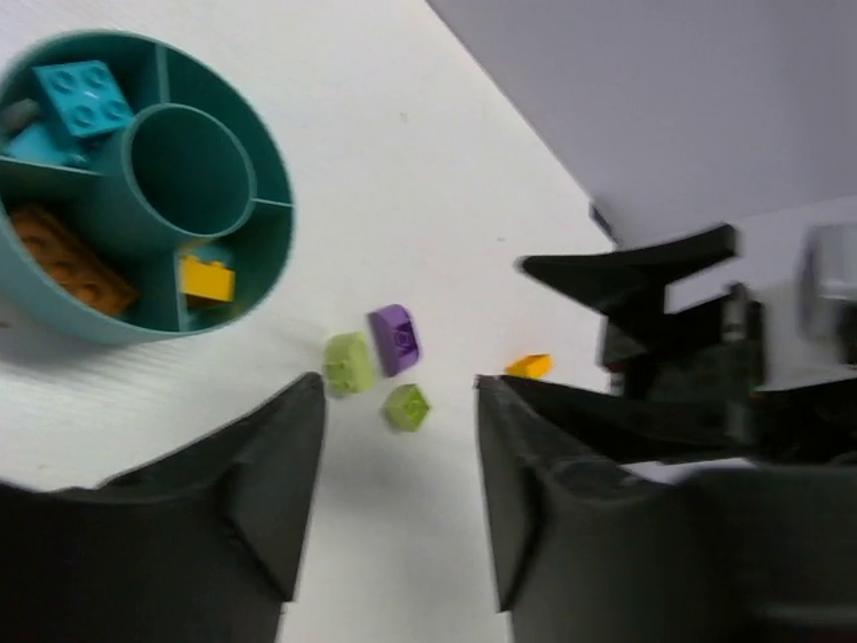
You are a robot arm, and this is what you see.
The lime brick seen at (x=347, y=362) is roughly 4.0 cm across.
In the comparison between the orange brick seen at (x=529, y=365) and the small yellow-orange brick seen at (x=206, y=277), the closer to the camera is the small yellow-orange brick.
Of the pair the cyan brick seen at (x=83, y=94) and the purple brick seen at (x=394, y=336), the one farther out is the purple brick.
